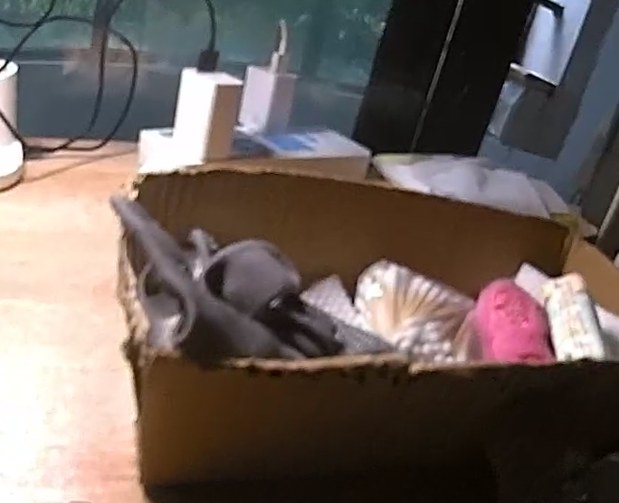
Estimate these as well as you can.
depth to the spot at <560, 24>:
2.092 m
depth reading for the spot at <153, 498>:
0.172 m
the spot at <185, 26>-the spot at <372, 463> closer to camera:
the spot at <372, 463>
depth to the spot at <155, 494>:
0.174 m
